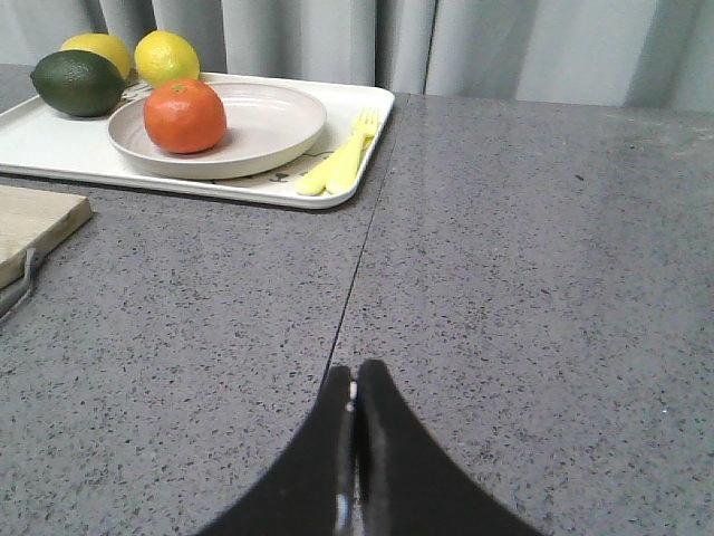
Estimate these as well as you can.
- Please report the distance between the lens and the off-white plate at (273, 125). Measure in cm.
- Around 56.4 centimetres.
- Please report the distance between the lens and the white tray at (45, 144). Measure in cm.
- Around 52.6 centimetres.
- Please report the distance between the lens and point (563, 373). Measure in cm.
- Around 30.0 centimetres.
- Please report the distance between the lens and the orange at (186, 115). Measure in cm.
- Around 47.1 centimetres.
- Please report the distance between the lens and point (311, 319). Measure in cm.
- Around 33.3 centimetres.
